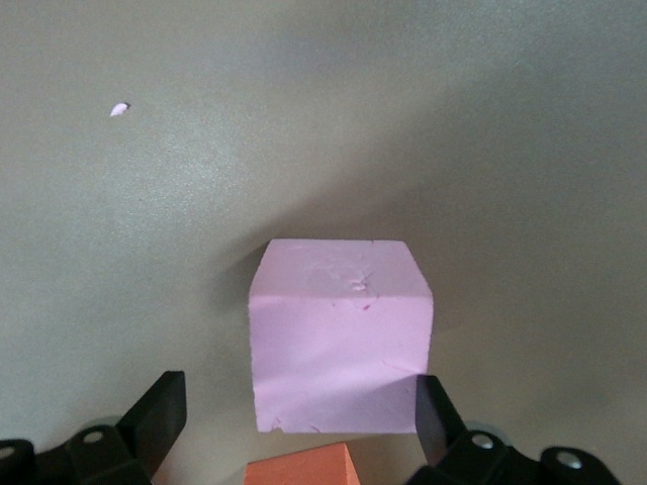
[INFO] Image vertical correction to aim the gripper at the orange block at column 327, row 465: Down.
[INFO] range to the pink block at column 342, row 308 from gripper tips: 0.053 m.
[INFO] the orange block at column 327, row 465 forward offset from fingertips along the tool axis: 0.050 m.
[INFO] the orange block at column 327, row 465 offset left or right of the fingertips: 0.010 m to the right.
